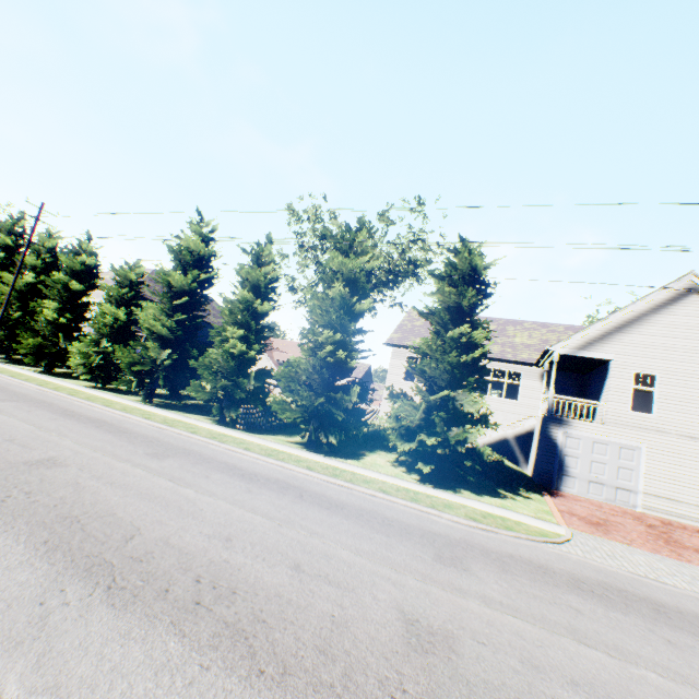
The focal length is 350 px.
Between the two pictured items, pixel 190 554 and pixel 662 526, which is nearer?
pixel 190 554

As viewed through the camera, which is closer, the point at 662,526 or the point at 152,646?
the point at 152,646

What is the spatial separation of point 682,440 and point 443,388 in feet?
37.0

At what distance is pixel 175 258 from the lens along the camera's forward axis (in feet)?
68.3

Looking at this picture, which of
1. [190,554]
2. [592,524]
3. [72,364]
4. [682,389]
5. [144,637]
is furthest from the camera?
[72,364]

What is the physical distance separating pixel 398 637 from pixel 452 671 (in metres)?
0.65

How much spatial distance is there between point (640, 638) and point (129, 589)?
7.23 meters

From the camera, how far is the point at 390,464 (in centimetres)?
1525

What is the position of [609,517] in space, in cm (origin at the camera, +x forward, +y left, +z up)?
(1385, -1032, -664)

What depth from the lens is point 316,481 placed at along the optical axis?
35.5 ft

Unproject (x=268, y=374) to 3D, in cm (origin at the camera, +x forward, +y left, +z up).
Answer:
(1961, 457, -138)

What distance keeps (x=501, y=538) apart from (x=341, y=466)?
616 cm

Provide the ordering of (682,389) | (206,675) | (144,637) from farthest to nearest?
(682,389) > (144,637) > (206,675)

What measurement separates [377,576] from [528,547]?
203 inches

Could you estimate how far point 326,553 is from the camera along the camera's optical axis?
591cm

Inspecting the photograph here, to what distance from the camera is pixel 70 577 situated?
393 centimetres

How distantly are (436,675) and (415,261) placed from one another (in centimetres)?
3571

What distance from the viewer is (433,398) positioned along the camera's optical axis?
1438 cm

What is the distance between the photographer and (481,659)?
407cm

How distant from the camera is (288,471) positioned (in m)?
11.3

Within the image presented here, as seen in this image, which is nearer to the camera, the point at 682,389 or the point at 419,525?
the point at 419,525

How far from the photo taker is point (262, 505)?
7.61 metres

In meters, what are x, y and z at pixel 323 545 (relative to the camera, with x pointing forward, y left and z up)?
(6.20, 0.46, -3.48)
